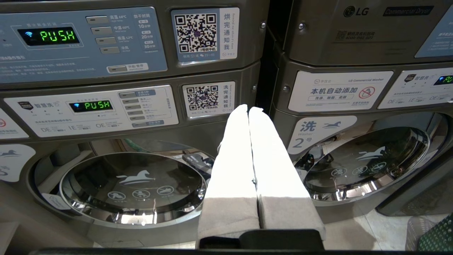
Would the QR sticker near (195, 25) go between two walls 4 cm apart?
no

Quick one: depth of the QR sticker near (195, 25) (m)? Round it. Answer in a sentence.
Looking through the camera, the QR sticker near (195, 25) is about 0.35 m away.

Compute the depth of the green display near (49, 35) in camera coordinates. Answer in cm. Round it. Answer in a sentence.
In this image, the depth of the green display near (49, 35) is roughly 33 cm.

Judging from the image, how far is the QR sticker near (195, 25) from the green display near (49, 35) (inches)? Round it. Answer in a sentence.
The vector from the QR sticker near (195, 25) to the green display near (49, 35) has a length of 8 in.

